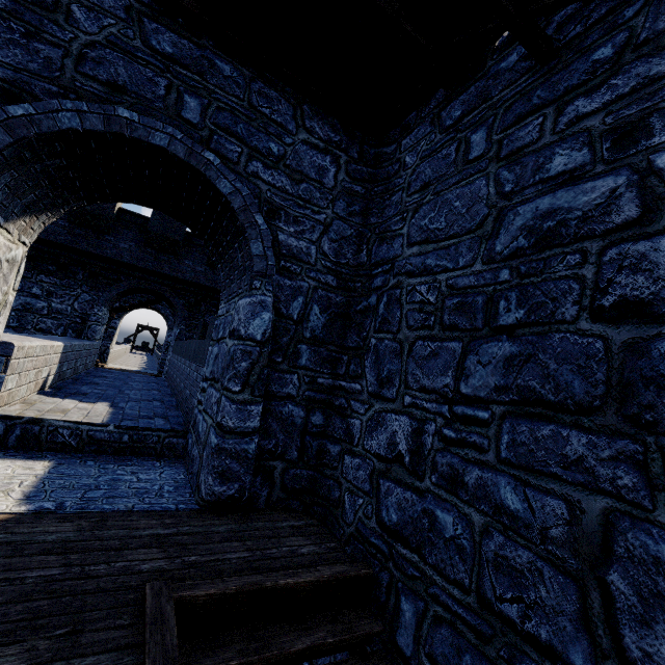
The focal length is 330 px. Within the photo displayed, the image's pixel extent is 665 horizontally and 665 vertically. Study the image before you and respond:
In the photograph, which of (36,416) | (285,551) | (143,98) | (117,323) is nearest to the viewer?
(285,551)

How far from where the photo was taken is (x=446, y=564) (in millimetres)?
2822

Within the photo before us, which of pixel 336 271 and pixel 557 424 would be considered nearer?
pixel 557 424

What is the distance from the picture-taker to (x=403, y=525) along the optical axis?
3314mm

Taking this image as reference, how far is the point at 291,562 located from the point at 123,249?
14.2 m

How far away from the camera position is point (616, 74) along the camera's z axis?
8.40ft

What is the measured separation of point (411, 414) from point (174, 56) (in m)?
5.12

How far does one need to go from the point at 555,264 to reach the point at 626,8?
82.1 inches

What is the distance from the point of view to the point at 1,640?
1944 millimetres

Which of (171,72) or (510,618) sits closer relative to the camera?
(510,618)

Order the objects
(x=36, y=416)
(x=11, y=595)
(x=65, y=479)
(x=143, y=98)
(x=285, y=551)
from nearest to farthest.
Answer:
1. (x=11, y=595)
2. (x=285, y=551)
3. (x=143, y=98)
4. (x=65, y=479)
5. (x=36, y=416)

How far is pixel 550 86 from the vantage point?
120 inches

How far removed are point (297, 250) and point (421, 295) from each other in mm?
1949

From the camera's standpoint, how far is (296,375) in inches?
187

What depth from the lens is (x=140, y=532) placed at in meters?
3.32

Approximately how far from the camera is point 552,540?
7.25ft

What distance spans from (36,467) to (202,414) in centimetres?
207

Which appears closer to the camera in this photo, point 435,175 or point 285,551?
point 285,551

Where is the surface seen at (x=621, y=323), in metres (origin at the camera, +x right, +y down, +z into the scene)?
(1.88, -0.06, 2.16)

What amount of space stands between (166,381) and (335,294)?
35.6ft

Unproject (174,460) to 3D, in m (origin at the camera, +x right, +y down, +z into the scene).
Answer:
(-2.67, 2.16, 5.61)

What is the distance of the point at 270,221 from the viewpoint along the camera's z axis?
4625 millimetres

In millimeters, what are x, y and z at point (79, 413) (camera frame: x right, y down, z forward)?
(-4328, 1377, 5688)
